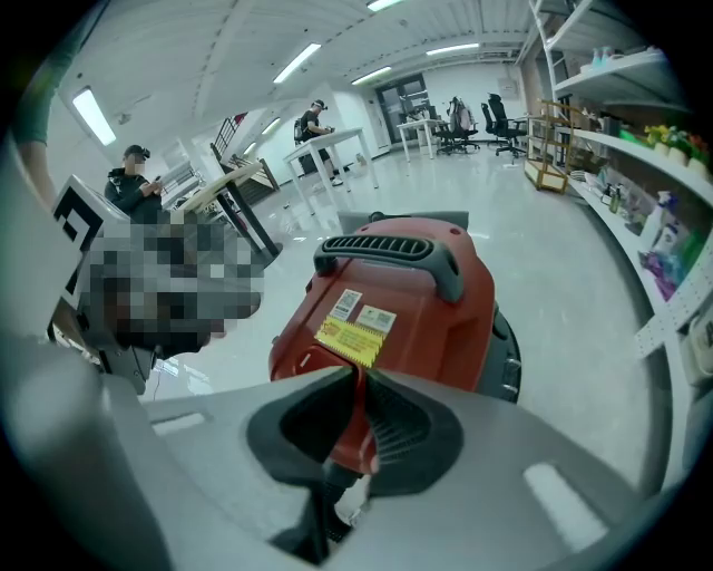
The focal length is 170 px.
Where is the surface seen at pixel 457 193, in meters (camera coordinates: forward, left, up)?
(1.266, -0.884, 0.803)

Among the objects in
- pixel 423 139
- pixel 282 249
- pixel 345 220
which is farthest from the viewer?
pixel 423 139

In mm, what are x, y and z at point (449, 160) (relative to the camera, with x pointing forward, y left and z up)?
(2364, -1619, 2189)

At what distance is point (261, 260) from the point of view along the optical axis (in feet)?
4.890

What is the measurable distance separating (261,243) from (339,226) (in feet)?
3.873

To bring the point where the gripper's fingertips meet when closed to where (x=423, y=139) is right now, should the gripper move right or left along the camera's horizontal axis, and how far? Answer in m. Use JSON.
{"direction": "right", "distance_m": 1.607}

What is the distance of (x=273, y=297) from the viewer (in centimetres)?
99.3

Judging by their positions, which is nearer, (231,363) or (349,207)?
(231,363)

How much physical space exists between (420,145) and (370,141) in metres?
2.037

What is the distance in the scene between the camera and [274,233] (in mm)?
2017

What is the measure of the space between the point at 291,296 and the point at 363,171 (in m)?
3.731

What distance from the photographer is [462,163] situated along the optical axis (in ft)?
6.658

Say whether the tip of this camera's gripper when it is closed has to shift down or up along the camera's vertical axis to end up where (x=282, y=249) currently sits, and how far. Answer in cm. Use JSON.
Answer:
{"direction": "up", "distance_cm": 38.2}

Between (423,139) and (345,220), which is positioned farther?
(423,139)

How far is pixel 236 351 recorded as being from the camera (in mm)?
759

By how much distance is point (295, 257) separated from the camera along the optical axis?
4.217ft

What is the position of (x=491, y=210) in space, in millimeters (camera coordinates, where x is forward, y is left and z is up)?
(936, -934, 513)

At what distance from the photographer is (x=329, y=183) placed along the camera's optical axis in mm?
1476

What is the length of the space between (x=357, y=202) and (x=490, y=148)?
405.6 centimetres

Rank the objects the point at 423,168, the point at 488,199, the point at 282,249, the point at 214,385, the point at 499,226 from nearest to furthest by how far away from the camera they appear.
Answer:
the point at 214,385, the point at 499,226, the point at 488,199, the point at 282,249, the point at 423,168

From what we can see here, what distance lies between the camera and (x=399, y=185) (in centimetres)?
184.0

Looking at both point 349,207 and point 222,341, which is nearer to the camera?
point 222,341

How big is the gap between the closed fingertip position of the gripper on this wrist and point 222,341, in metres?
1.168

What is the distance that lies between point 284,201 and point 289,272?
3.519 metres

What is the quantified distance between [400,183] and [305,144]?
1211mm

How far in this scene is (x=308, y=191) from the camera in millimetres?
3737

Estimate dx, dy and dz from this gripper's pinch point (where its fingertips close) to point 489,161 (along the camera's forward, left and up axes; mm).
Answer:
(1783, -2084, 1988)
